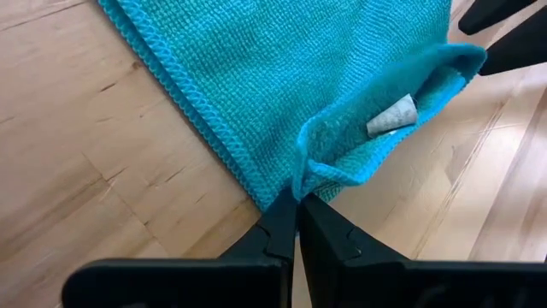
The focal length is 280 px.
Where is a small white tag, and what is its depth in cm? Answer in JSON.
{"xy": [392, 115], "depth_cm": 12.8}
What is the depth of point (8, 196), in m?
0.073
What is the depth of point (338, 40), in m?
0.129
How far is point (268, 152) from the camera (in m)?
0.110
